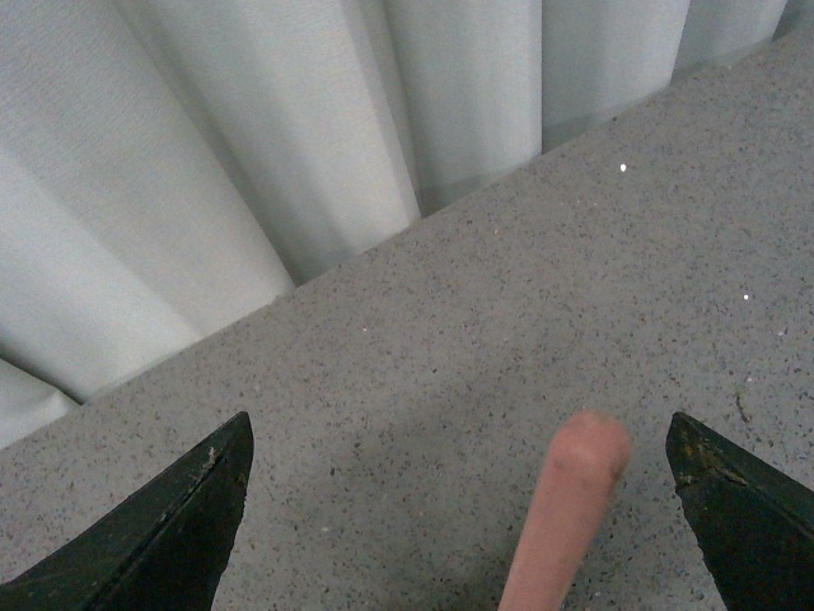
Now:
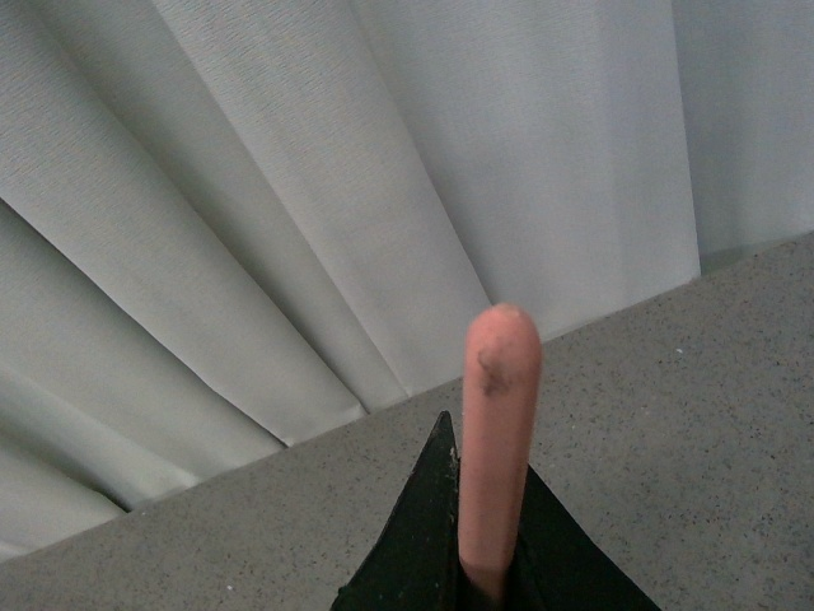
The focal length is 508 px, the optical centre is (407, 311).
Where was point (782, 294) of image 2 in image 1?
[347, 317]
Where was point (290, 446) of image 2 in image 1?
out of view
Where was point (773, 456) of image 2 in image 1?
[294, 530]
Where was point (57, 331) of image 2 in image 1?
out of view
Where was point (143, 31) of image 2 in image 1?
out of view
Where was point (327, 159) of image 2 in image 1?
out of view
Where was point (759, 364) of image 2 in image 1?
[307, 410]
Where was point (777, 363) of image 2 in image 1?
[324, 407]
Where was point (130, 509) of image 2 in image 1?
out of view
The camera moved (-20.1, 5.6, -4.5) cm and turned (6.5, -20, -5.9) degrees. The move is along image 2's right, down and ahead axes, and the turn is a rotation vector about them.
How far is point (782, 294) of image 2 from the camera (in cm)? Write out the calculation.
In image 1: (347, 317)
Lens distortion: small
With the camera's turn undone = (347, 317) rotated by (-6.5, 20, 5.9) degrees = (523, 379)
Shift in x = 523 − 782 = -259 px
Pixels from centre = 523 − 407 = 116 px
Depth = (focal length × move right − pixels from centre × move ahead) ÷ shift = (508 × (-20.1) − 116 × (-4.5)) ÷ (-259) = (-10210.8 − (-522)) ÷ (-259) = -9688.8 ÷ (-259) = 37.4 cm
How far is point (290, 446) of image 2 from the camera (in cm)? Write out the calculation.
In image 1: out of view, so can't triangulate
Estimated depth ≈ 46.0 cm
